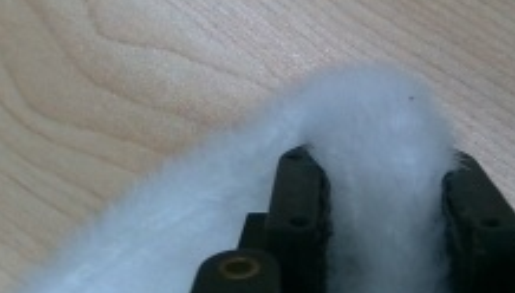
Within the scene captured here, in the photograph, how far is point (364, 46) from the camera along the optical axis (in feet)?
0.384

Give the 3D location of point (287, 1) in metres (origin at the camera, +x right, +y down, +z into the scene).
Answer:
(0.007, -0.034, 0.122)

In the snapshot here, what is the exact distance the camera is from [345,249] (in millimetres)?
91

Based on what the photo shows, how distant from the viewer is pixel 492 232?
2.72 inches

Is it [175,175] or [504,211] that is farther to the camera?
[175,175]

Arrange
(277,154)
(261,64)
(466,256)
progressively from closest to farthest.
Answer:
1. (466,256)
2. (277,154)
3. (261,64)

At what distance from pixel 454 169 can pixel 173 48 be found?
0.072m

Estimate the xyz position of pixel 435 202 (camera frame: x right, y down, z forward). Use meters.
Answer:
(0.032, 0.010, 0.089)

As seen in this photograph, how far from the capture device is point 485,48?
0.363 ft

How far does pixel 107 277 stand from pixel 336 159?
0.063 meters

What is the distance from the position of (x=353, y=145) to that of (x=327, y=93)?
0.061 ft

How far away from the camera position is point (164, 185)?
0.123 m

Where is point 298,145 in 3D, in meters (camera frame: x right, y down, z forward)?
(0.008, 0.000, 0.097)

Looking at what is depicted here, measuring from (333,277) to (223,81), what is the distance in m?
0.055

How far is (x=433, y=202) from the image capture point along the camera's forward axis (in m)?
0.089

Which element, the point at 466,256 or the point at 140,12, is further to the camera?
the point at 140,12

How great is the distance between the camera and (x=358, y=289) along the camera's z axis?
0.090m

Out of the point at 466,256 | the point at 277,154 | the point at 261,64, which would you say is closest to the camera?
the point at 466,256

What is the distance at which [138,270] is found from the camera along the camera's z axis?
0.401ft

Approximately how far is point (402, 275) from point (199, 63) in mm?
69

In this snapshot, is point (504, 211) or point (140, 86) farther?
point (140, 86)

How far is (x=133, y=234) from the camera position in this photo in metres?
0.124

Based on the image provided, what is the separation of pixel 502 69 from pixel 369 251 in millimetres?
54
